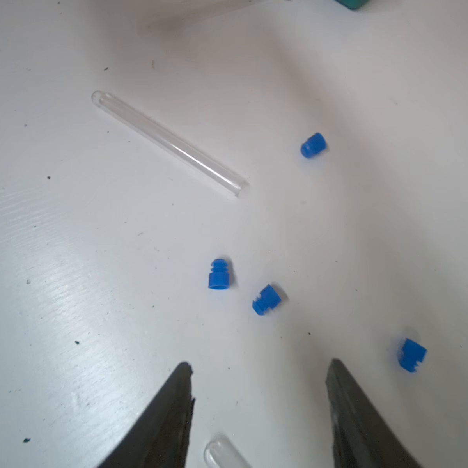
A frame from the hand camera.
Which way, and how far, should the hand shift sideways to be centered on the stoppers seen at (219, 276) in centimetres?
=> Left by 2.8 cm.
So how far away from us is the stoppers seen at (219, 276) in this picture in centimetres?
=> About 20.5 cm.
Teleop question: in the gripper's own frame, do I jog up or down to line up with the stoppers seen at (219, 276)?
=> Down.
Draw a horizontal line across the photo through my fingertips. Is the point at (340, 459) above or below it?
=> Below.
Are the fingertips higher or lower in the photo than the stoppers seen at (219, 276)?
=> Lower.
